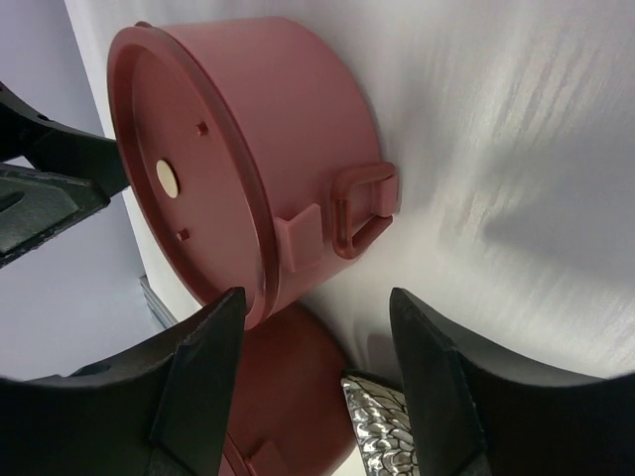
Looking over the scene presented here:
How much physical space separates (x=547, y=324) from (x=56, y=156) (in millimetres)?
297

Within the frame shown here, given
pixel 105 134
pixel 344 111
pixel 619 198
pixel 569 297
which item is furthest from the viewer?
pixel 105 134

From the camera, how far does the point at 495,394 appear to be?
58mm

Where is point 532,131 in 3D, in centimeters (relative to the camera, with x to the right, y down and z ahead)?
(6.8, -3.6, 12.4)

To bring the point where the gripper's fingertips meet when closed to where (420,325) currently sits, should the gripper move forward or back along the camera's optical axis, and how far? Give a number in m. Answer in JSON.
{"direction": "back", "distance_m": 0.048}

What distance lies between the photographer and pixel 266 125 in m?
0.138

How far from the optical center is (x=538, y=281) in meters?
0.143

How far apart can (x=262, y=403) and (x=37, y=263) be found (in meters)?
0.535

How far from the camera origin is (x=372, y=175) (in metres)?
0.160

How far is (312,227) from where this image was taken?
145 millimetres

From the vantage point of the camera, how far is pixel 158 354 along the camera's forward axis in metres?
0.083

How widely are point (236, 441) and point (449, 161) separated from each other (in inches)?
6.90

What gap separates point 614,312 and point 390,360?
5.05 inches

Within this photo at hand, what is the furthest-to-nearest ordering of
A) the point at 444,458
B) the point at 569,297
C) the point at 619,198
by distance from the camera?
the point at 569,297, the point at 619,198, the point at 444,458

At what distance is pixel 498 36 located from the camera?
0.395 feet

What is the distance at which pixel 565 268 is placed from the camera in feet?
0.438

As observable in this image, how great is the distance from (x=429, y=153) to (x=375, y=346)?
0.130 meters

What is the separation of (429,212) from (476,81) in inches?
2.21

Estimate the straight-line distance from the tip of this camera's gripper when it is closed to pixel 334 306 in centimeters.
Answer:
10.8

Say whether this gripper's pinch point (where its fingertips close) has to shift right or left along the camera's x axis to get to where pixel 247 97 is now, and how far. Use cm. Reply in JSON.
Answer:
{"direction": "left", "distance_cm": 2.4}

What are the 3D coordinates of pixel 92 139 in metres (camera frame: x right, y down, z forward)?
(-0.150, -0.068, 0.253)

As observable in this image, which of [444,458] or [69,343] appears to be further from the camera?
[69,343]

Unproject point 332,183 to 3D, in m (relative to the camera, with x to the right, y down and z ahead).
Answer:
(0.005, -0.023, 0.154)

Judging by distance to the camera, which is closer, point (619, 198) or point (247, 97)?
point (619, 198)

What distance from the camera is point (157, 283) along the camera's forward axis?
0.617 m

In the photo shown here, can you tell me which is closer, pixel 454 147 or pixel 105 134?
pixel 454 147

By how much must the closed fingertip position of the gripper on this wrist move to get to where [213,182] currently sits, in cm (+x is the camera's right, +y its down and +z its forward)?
(-4.5, -4.5, 2.1)
